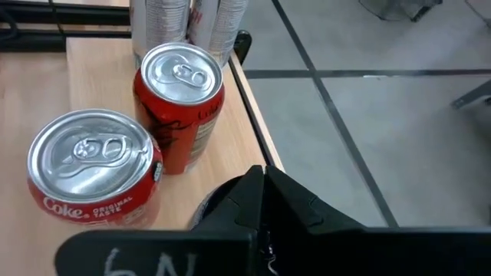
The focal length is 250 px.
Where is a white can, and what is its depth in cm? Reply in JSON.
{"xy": [217, 14], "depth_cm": 24.8}
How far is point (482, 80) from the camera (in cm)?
255.4
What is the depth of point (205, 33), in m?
0.267
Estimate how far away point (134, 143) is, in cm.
12.9
